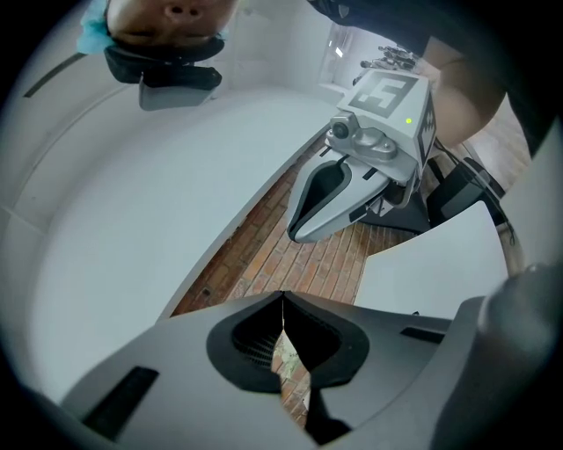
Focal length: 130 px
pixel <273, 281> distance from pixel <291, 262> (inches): 5
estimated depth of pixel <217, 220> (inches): 20
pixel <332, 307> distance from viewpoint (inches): 3
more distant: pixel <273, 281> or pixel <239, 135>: pixel <239, 135>
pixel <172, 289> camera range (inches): 14
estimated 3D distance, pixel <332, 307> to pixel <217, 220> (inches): 20
